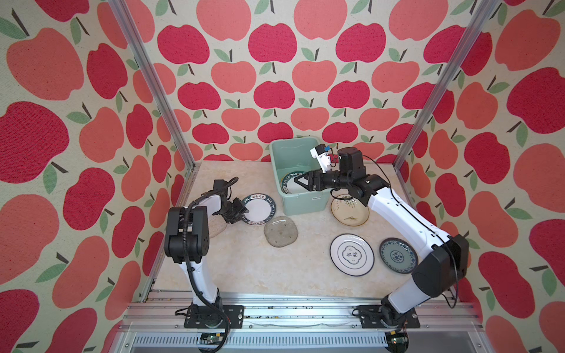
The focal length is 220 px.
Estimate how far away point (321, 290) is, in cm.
81.4
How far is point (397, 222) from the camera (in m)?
0.51
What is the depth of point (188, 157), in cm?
121.1
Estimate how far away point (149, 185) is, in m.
0.89
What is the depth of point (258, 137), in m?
1.14
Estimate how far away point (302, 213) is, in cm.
102.5
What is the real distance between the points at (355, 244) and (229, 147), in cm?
81.0
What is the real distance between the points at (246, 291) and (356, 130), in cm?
91.1
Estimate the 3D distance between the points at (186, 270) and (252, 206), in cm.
50.8
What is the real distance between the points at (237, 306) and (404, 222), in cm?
63.1
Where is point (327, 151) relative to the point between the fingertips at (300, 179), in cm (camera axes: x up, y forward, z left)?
9.0, -6.5, -8.5
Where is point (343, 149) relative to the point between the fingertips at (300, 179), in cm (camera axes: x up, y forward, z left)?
8.6, -12.4, -11.9
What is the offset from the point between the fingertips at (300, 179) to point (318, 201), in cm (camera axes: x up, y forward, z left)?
-9.2, 18.0, -9.6
